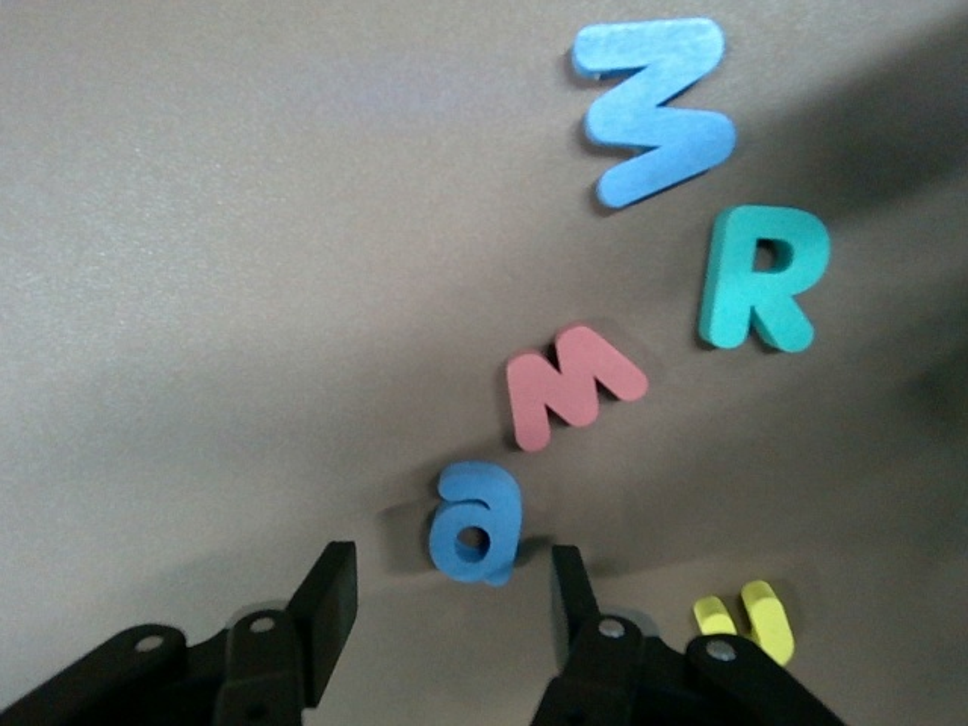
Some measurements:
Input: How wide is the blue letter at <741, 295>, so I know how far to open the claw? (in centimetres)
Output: 2.4cm
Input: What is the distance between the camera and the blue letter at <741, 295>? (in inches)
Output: 5.5in
